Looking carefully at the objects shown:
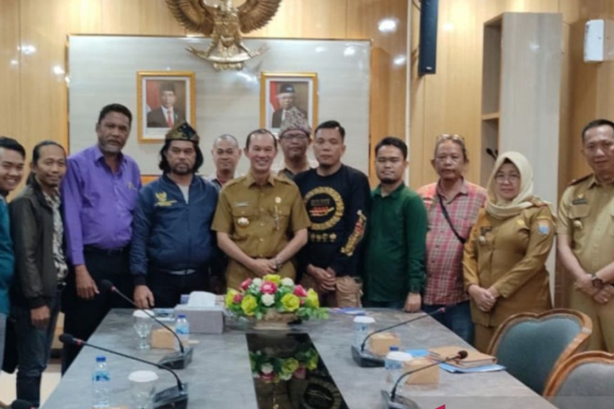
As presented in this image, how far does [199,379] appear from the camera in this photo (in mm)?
2050

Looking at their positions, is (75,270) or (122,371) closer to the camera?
(122,371)

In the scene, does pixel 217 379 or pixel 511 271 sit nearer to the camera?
pixel 217 379

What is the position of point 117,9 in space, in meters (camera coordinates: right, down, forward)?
(-1.36, -1.41, 5.00)

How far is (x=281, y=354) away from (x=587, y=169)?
3.35 metres

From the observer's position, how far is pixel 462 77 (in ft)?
17.2

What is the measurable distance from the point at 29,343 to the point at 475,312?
207 centimetres

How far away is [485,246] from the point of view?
10.8 feet

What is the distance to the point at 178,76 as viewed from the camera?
503cm

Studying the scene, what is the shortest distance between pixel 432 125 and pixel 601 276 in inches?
90.6

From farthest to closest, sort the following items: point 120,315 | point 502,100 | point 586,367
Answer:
point 502,100
point 120,315
point 586,367

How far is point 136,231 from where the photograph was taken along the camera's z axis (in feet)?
10.9

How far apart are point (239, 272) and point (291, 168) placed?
2.61ft

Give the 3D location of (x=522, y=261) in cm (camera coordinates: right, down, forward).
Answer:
(99, 26, 318)

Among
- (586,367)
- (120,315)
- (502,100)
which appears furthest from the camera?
(502,100)

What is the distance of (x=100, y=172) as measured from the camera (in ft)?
11.3

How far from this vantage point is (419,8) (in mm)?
5055

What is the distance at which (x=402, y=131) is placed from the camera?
5187 mm

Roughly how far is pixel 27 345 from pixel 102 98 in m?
2.31

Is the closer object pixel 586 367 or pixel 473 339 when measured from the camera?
pixel 586 367

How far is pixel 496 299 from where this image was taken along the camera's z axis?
321cm

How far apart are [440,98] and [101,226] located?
287 cm

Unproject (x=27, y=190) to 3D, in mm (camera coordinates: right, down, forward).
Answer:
(-1251, -64, 3097)
